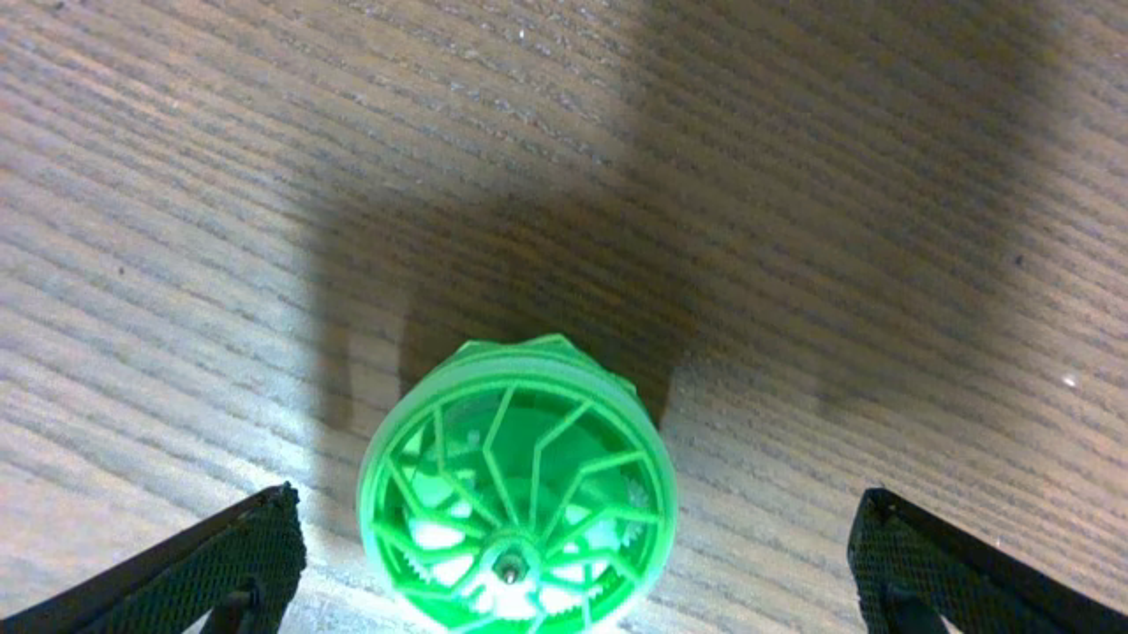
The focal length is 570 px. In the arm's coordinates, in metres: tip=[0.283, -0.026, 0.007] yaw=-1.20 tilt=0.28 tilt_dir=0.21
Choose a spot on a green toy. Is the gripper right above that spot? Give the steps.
Green toy: pixel (517, 509)
Spot straight below the gripper: (563, 520)
Offset right in the picture ~ -0.007 m
Offset up in the picture ~ 0.005 m
Picture right, in the arm's axes = (cos(yaw), sin(yaw)) = (cos(-1.20), sin(-1.20)) = (0.362, -0.932)
Picture up, in the arm's axes = (-sin(yaw), cos(yaw)) = (0.932, 0.362)
Move = offset right * picture right + offset up * picture up = -0.007 * (0.362, -0.932) + 0.005 * (0.932, 0.362) = (0.002, 0.008) m
New position = tip + move = (0.283, -0.026) + (0.002, 0.008) = (0.285, -0.018) m
Distance to move = sqrt(0.002**2 + 0.008**2) = 0.008 m
Lined up (within 0.02 m)? 0.008 < 0.02, so yes
